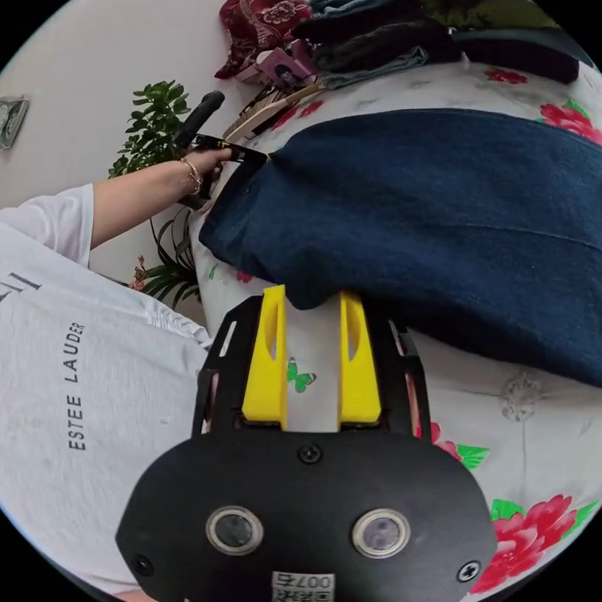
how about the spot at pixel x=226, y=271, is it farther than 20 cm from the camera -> Yep.
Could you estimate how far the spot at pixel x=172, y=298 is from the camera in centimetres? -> Roughly 104 cm from the viewpoint.
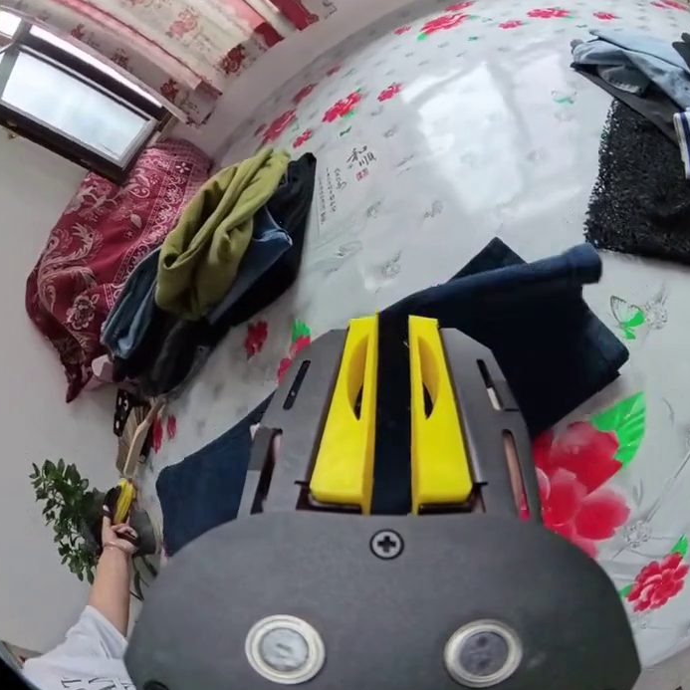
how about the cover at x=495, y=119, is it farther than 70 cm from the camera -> Nope.
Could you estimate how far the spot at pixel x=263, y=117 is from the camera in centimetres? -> Roughly 107 cm from the viewpoint.
